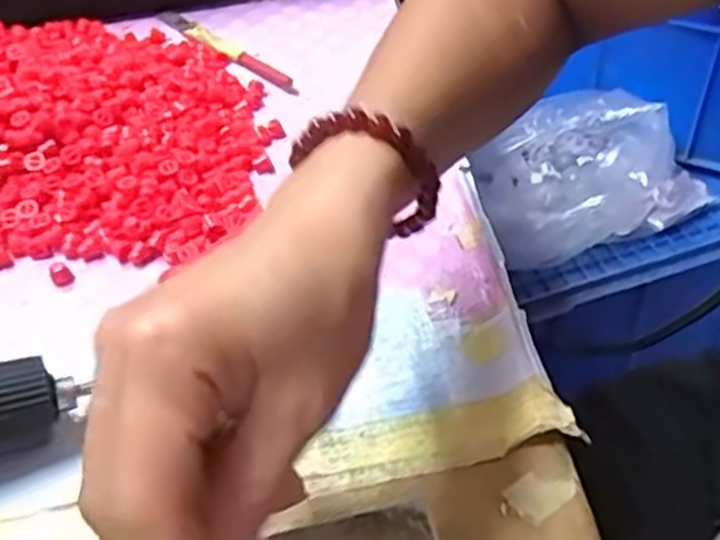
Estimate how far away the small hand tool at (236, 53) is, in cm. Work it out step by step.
Opposite edges: (160, 14), (298, 92)
Physical span across the line of sight ~ 10.0 cm
Span in pixels = sqrt((298 - 160)**2 + (92 - 14)**2) = 159 px
Focal length ~ 840 px
Distance = focal length * physical span / span in pixels = 840 * 10.0 / 159 = 52.8 cm
